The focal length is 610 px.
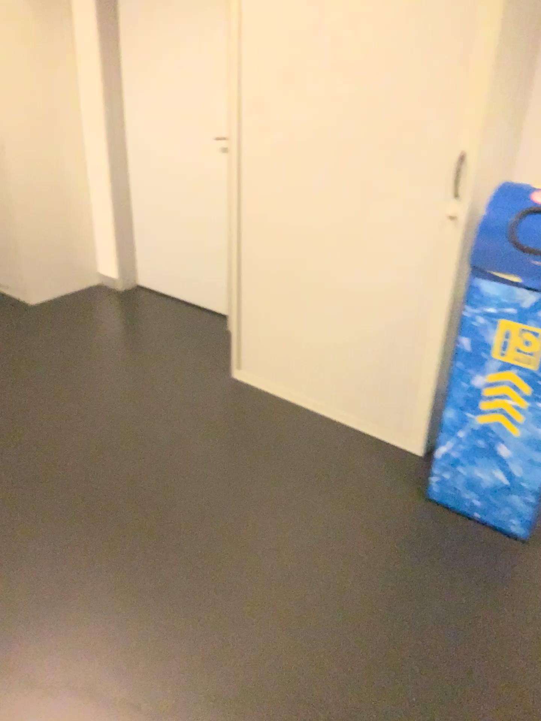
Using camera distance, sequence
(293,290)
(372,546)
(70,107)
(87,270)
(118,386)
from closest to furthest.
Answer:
(372,546)
(293,290)
(118,386)
(70,107)
(87,270)

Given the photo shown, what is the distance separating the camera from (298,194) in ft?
7.71

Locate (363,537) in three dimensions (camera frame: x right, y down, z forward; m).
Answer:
(0.31, 0.61, 2.00)

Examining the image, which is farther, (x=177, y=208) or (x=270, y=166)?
(x=177, y=208)

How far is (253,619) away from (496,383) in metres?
1.00

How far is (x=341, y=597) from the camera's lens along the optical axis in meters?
1.78

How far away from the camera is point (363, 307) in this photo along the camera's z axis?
7.72 ft

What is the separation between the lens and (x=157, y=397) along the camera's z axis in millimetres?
2754

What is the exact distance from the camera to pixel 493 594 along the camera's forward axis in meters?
1.82

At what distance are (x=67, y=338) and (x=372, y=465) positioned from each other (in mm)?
1814

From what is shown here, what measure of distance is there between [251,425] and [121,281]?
1.84m

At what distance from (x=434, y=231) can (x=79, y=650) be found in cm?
166

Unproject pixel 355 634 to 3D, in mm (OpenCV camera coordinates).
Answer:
(236, 775, 1674)

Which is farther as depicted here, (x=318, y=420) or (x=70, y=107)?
(x=70, y=107)

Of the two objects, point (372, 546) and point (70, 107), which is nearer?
point (372, 546)

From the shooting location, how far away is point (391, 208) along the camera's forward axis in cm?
213

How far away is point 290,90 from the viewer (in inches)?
87.0

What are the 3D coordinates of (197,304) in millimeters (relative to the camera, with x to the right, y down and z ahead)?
(-438, -295, 3691)

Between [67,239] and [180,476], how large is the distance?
2.09 m

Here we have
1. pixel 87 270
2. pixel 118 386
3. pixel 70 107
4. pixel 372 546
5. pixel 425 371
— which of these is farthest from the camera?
pixel 87 270

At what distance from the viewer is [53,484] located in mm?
2186

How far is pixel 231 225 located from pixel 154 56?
1324 millimetres

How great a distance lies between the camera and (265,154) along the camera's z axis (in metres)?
2.38
